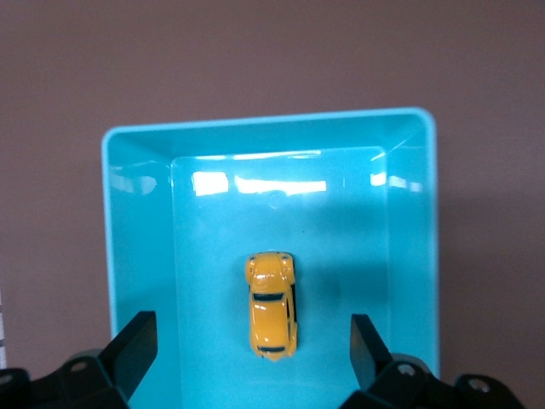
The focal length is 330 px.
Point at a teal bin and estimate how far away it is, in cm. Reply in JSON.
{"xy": [334, 189], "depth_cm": 33.2}
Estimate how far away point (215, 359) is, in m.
0.352
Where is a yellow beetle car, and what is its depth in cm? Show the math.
Location: (269, 270)
Endpoints: (268, 252), (274, 360)
Size in the image = sqrt((274 - 268)^2 + (360 - 252)^2) = 108 px
Real size: about 10.5 cm
Depth = focal length * real size / size in the image = 330 * 10.5 / 108 = 32.1 cm
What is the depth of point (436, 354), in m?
0.231
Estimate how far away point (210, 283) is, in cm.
35.1
